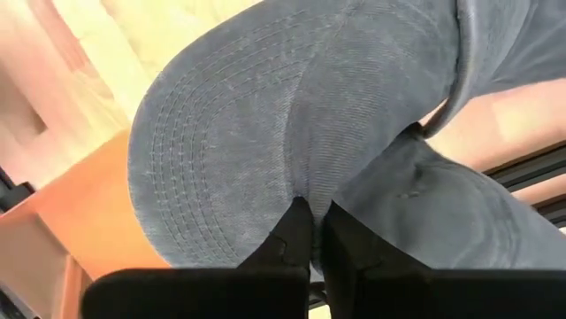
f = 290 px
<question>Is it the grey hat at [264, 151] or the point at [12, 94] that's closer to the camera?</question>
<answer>The grey hat at [264, 151] sits closer.</answer>
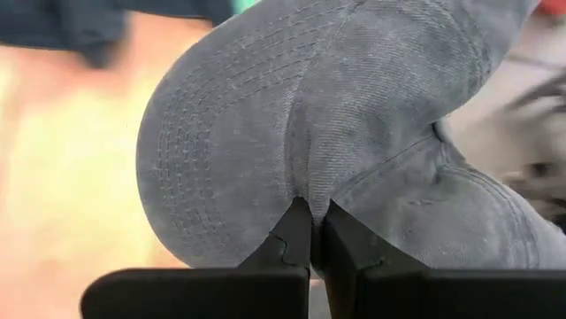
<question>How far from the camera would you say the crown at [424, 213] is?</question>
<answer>5.2 in or so.</answer>
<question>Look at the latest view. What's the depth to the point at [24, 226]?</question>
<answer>Its depth is about 10.7 in.</answer>
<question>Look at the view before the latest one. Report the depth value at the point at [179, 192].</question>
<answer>That's 5.0 in.</answer>
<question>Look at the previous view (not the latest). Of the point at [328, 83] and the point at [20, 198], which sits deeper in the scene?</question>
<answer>The point at [20, 198] is further.</answer>
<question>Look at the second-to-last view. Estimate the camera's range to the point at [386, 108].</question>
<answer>I'd say 4.3 in.</answer>
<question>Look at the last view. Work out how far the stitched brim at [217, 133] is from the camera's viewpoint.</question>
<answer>The camera is 4.6 in from the stitched brim at [217, 133].</answer>
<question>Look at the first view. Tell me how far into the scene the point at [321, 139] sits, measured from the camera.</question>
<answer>It's about 4.1 in away.</answer>
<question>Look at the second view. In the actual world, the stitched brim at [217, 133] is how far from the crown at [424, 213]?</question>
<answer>They're about 4.0 in apart.</answer>
